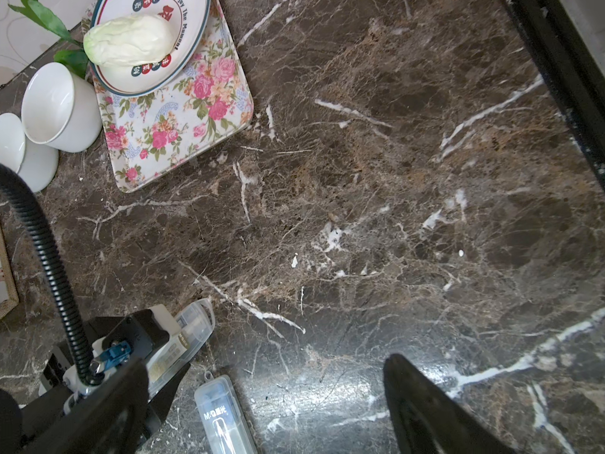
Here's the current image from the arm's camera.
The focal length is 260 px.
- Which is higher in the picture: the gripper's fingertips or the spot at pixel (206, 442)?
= The gripper's fingertips.
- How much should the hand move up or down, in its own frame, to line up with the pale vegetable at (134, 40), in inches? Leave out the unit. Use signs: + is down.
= -5
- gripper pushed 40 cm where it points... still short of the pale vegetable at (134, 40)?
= No.
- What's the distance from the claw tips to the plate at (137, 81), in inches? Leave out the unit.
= 15
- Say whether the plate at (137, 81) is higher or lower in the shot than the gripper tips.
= Higher.
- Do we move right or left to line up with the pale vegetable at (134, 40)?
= left
